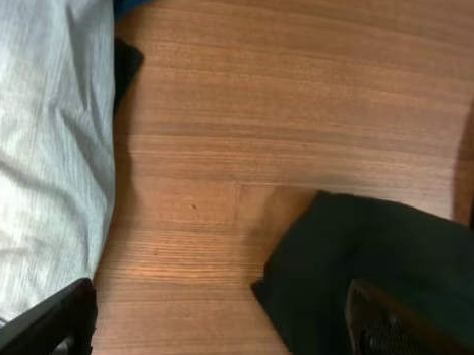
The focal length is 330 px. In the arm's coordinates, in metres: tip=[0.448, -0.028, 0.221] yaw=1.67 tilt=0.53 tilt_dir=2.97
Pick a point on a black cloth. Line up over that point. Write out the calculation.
Black cloth: at (464, 274)
Spot straight below the gripper: (186, 223)
Gap right in the picture ≈ 0.286 m
Gap up in the picture ≈ -0.052 m
Picture right, in the arm's axes = (cos(yaw), sin(yaw)) = (cos(1.67), sin(1.67)) = (-0.099, 0.995)
Picture up, in the arm's axes = (-sin(yaw), cos(yaw)) = (-0.995, -0.099)
Move = gap right · picture right + gap up · picture up = 0.286 · (-0.099, 0.995) + (-0.052) · (-0.995, -0.099) = (0.023, 0.290) m
New position = tip + move = (0.448, -0.028) + (0.023, 0.290) = (0.471, 0.262) m
Distance to move = √(0.023² + 0.290²) = 0.291 m
Lined up before moving (within 0.02 m)? 0.291 ≥ 0.02, so no
